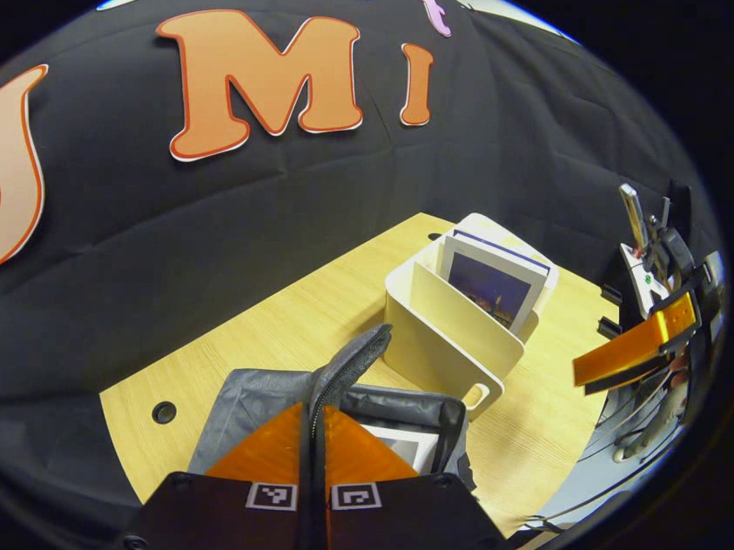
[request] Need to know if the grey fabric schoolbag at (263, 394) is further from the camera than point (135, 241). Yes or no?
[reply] Yes.
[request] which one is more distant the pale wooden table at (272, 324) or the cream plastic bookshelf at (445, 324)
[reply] pale wooden table
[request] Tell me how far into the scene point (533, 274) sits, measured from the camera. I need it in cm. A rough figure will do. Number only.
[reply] 34
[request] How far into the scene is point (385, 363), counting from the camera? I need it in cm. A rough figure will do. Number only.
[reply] 50
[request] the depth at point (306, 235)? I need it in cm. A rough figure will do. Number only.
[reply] 61
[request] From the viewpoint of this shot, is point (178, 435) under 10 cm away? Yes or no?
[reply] No.
